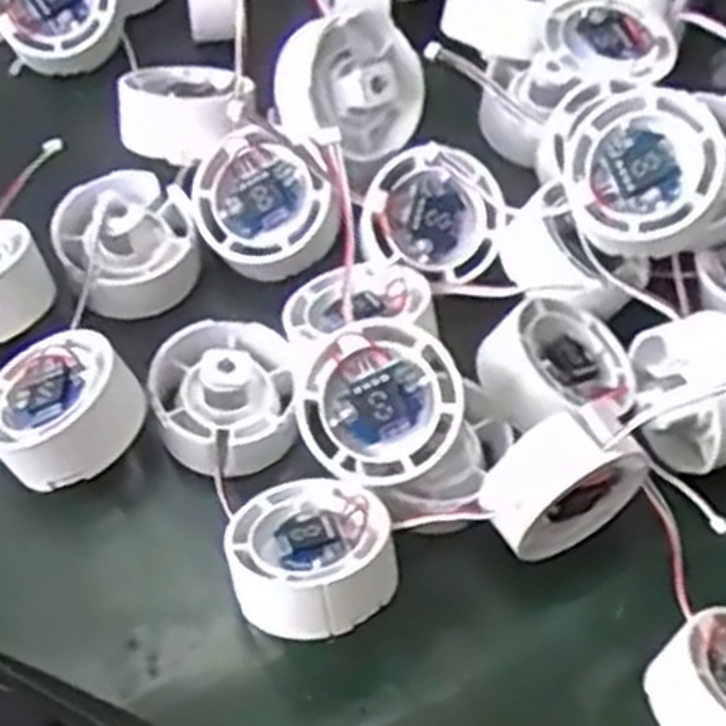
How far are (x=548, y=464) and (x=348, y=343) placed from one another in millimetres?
76

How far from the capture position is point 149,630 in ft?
1.179

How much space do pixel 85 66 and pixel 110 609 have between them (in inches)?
10.28

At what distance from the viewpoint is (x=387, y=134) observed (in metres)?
0.459

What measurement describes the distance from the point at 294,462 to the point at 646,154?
16.7 centimetres

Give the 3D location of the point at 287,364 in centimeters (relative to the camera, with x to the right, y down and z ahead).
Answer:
(-2.8, 0.1, 40.2)

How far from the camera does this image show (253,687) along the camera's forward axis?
349mm

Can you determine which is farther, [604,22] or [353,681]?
[604,22]

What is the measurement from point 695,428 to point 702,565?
6.7cm

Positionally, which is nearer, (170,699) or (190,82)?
(170,699)

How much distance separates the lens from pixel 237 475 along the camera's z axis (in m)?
0.397

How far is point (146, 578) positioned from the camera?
1.232 feet

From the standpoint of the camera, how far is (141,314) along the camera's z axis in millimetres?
433

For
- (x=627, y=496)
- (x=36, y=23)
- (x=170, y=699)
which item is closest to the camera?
(x=170, y=699)

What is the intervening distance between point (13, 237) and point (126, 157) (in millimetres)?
62

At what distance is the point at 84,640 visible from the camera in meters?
0.356

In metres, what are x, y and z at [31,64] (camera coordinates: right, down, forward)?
(-0.147, -0.130, 0.502)

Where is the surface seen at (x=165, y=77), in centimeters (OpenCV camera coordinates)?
(-8.2, -11.7, 47.1)

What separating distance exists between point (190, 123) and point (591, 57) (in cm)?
16.4

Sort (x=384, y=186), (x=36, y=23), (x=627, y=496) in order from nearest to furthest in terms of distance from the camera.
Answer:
(x=627, y=496) → (x=384, y=186) → (x=36, y=23)

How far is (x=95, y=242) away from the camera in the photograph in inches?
16.64

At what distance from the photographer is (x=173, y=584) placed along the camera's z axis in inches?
14.62

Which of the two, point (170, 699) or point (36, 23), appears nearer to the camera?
point (170, 699)
